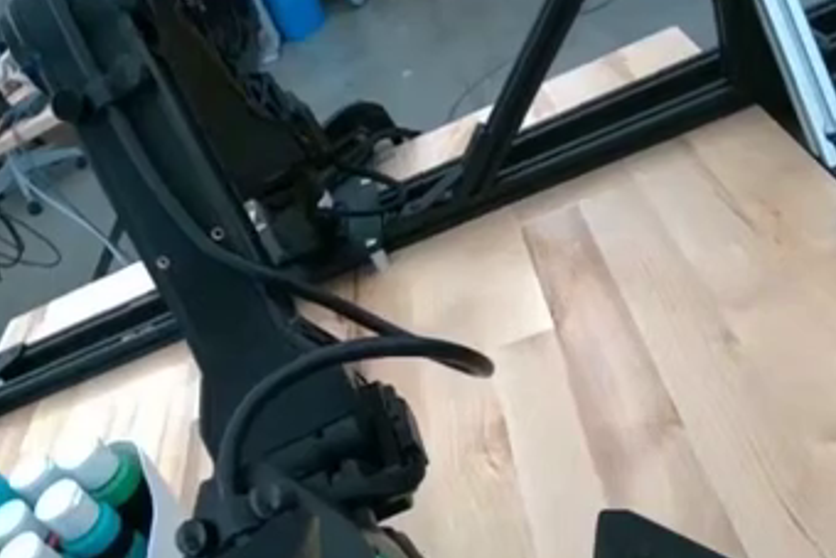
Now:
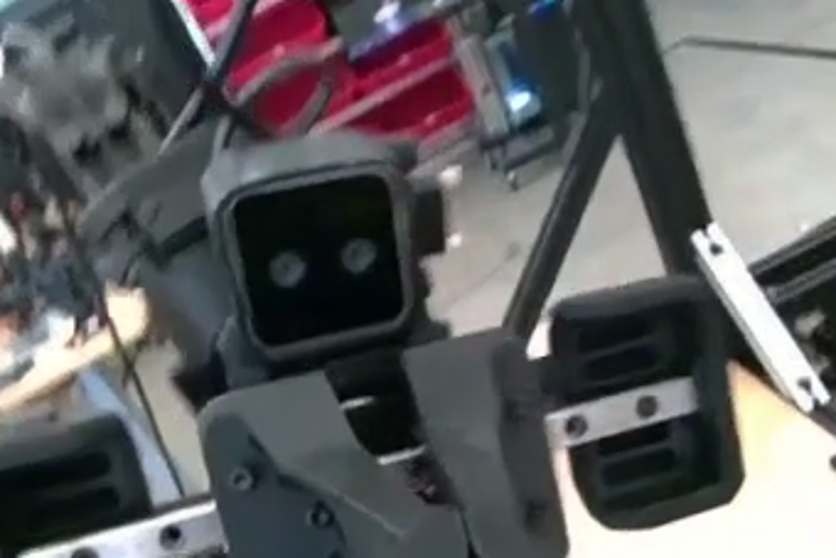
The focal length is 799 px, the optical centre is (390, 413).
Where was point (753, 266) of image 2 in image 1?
[815, 6]
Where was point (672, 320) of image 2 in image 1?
moved
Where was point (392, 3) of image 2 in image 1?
out of view
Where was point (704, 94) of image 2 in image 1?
out of view
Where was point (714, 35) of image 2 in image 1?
out of view
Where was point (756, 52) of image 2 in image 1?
out of view
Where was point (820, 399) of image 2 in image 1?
out of view
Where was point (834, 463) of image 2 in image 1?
out of view
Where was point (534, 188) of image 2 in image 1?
out of view
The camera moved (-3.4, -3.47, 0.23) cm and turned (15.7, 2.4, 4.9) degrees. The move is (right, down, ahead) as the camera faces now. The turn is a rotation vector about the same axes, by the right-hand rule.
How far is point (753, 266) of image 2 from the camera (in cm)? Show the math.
In image 1: (815, 6)
Lens distortion: small
Corrected for the turn = (815, 6) rotated by (-15.7, -2.4, -4.9) degrees = (712, 230)
Disparity in x = 712 - 753 = -41 px
Pixels from centre = 712 - 390 = 322 px
Depth = (focal length × move right - pixels from centre × move ahead) / disparity = (799 × (-3.4) - 322 × 0.23) / (-41) = (-2716.6 - 74.06) / (-41) = -2790.66 / (-41) = 68.1 cm
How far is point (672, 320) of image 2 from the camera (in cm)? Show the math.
In image 1: it moved, so can't triangulate
Depth by eye ≈ 20.0 cm
